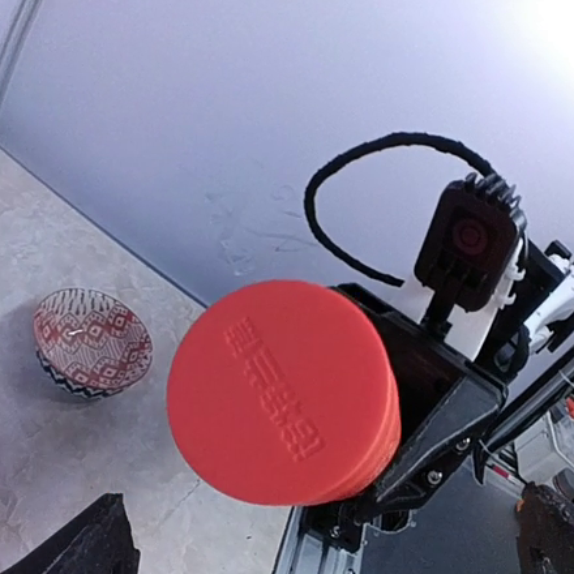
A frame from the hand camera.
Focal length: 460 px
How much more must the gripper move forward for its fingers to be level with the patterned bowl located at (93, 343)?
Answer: About 29.4cm.
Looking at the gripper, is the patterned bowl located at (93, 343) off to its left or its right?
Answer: Left.
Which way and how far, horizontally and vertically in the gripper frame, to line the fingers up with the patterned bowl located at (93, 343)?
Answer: 22.5cm to the left; 14.3cm down.
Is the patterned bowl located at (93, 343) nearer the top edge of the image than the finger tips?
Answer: Yes.
